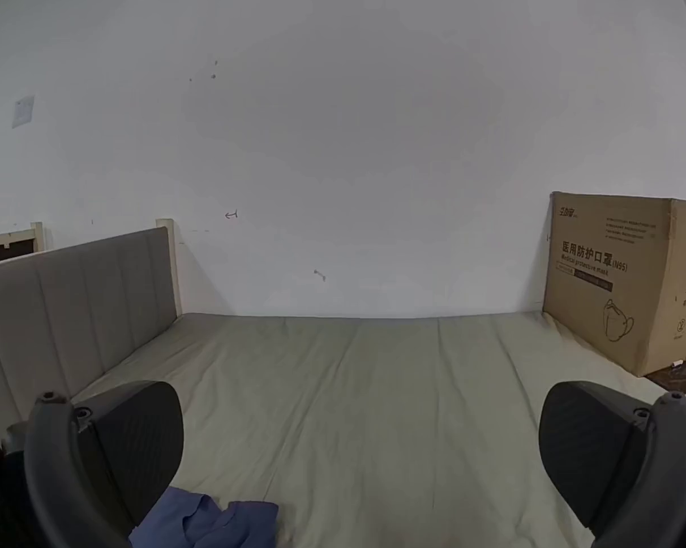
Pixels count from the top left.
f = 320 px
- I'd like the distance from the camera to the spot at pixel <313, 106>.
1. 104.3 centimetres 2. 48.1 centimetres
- 1
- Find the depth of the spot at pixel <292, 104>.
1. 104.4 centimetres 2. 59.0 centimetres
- 1
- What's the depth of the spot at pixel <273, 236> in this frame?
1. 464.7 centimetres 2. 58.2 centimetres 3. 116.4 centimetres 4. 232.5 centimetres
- 3
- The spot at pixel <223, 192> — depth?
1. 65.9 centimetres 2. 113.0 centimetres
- 2
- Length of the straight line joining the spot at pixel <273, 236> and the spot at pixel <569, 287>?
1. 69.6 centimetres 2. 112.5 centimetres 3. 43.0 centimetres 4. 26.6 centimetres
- 2
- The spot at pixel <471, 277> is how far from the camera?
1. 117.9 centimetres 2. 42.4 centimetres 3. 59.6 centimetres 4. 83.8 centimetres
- 1
